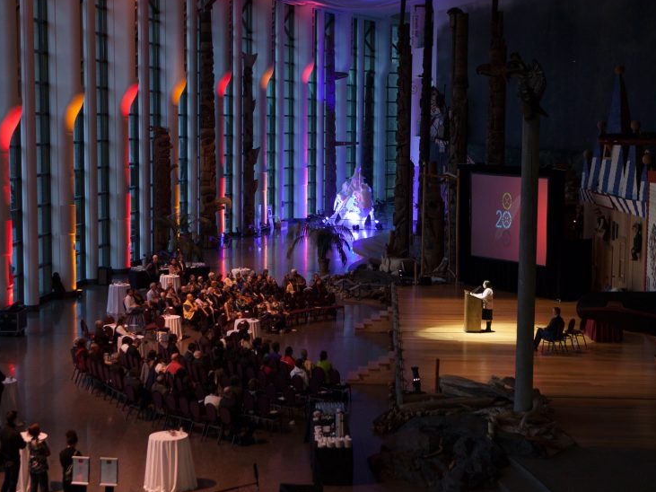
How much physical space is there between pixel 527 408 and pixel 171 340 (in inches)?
243

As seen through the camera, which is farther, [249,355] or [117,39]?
[117,39]

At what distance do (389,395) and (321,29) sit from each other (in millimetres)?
32972

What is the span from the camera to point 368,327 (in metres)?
22.7

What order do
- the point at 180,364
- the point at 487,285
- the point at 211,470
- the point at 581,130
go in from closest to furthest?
the point at 211,470 < the point at 180,364 < the point at 487,285 < the point at 581,130

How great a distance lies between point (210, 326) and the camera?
850 inches

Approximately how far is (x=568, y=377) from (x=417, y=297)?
8.00 metres

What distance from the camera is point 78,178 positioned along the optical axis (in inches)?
1106

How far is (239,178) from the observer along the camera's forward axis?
38.9 metres

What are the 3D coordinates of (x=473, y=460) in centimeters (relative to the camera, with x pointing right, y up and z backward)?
(170, -250, -1249)

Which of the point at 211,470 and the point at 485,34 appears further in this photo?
the point at 485,34

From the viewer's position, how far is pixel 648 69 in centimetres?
2265

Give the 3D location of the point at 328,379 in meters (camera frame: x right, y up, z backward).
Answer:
(0.01, -2.01, -16.03)

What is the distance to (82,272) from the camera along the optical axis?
1110 inches

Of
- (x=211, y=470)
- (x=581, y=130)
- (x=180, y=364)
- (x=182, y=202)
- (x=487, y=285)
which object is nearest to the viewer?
(x=211, y=470)

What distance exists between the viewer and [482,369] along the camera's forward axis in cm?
1653

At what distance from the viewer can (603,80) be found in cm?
2546

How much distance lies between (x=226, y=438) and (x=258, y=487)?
228 cm

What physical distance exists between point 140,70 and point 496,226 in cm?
1207

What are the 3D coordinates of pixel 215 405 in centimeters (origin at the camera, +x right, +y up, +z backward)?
(-152, -216, -1435)

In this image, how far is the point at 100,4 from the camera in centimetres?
2906

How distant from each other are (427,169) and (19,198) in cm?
992

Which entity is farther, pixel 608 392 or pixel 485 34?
pixel 485 34
